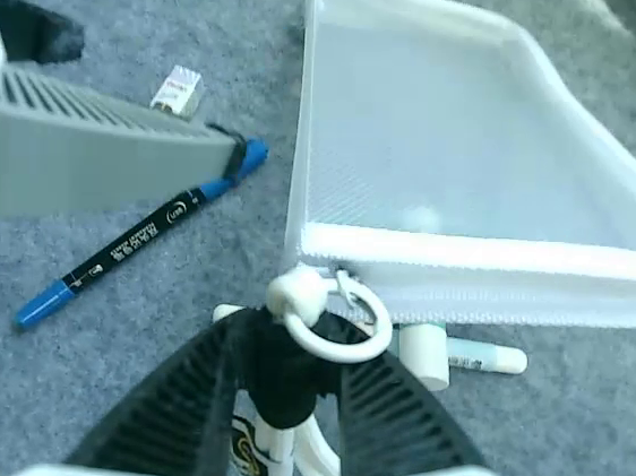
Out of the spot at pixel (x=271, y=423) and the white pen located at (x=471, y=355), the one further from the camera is the white pen located at (x=471, y=355).
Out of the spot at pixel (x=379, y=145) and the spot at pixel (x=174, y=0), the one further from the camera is the spot at pixel (x=174, y=0).
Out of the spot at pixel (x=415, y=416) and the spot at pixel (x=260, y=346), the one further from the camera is the spot at pixel (x=260, y=346).
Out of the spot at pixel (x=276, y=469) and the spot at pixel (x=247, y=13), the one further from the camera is the spot at pixel (x=247, y=13).
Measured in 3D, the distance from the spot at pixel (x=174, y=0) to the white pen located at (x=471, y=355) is 10.0 inches.
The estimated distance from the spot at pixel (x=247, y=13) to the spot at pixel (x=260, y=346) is 9.4 inches.
